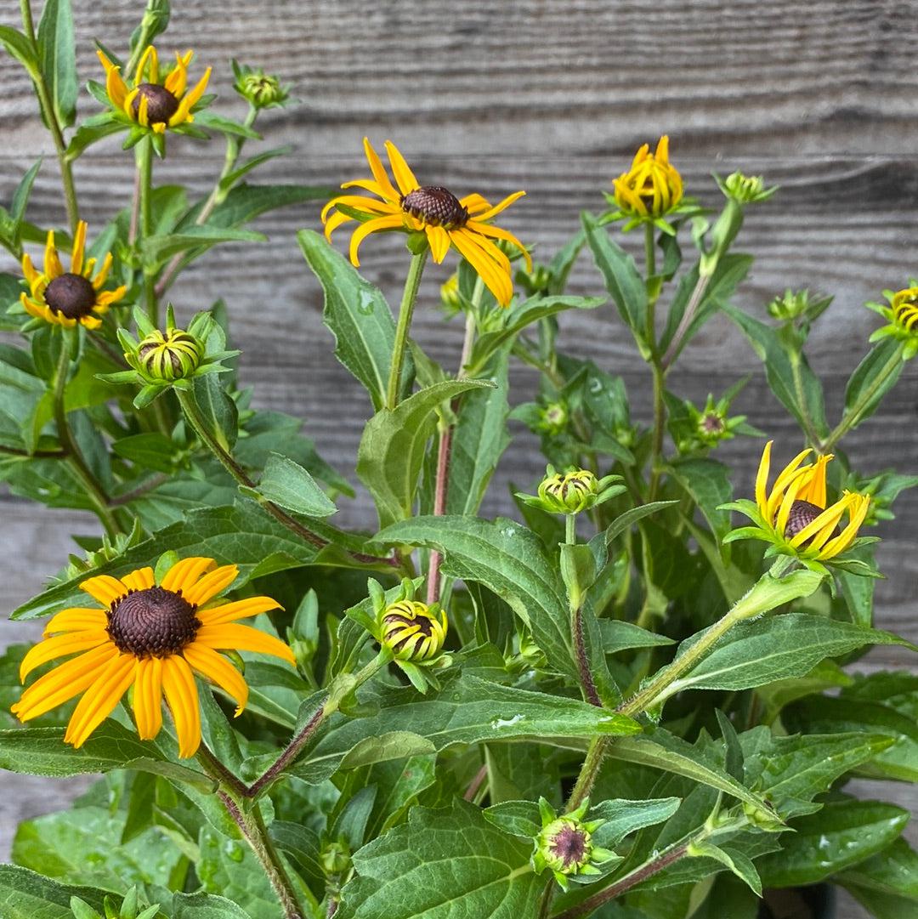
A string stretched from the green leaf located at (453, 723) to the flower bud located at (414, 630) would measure 2.5 cm.
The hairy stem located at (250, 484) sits 38.7 cm from the camera.
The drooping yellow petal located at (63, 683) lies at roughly 32.3 cm from the camera.
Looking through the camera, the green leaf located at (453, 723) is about 34.6 cm away.
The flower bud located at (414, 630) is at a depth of 33.7 cm.
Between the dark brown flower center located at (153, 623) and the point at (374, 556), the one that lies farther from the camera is the point at (374, 556).
